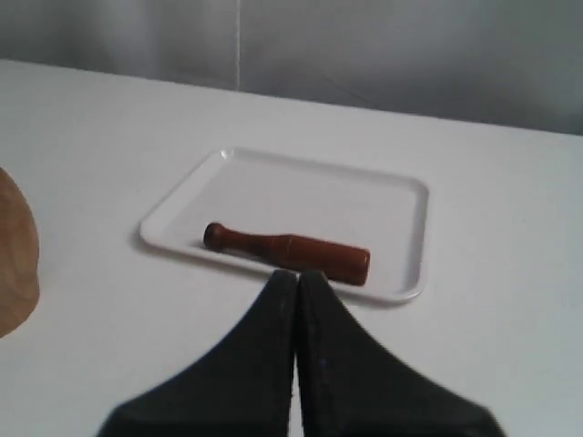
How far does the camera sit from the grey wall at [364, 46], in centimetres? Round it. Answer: 75 centimetres
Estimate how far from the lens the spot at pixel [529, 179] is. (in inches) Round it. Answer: 21 inches
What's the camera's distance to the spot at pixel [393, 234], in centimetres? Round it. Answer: 44 centimetres
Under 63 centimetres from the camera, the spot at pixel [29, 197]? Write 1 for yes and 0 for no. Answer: 1
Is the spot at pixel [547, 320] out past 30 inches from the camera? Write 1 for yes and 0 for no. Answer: 0
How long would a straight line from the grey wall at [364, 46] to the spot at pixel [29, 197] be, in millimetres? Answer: 547 millimetres
